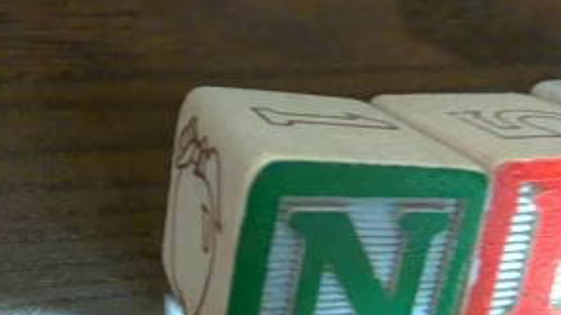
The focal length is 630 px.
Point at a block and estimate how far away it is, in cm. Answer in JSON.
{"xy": [325, 209], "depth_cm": 6.8}
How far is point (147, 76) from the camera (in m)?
0.09
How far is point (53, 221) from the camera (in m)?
0.09
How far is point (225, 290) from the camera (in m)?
0.07
